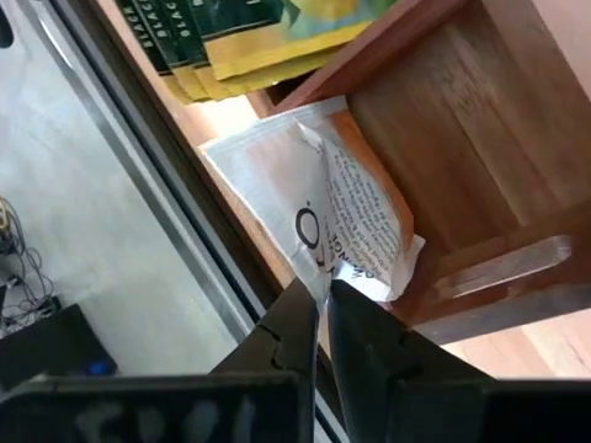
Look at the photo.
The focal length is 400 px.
Quick check: how far is pixel (57, 289) from pixel (430, 318)? (in centimetres) Round it.
=> 270 cm
Not the pixel distance, the real one: how far is pixel (43, 345) from pixel (581, 213)? (in centimetres) Round it.
=> 243 cm
quick q: pixel (69, 327) farther from cam than pixel (457, 75)? Write 1 for yes and 0 for no.
=> 1
does the camera sit more than 6 cm from pixel (581, 213)
Write 1 for yes and 0 for no.
=> 1
Range to pixel (366, 108)? (in centimetres) Round it.
=> 16 cm
Range to pixel (57, 289)? (in centimetres) Round it.
=> 235 cm
How far off is pixel (457, 75) from pixel (69, 327)? (in centimetres) Round it.
=> 246 cm
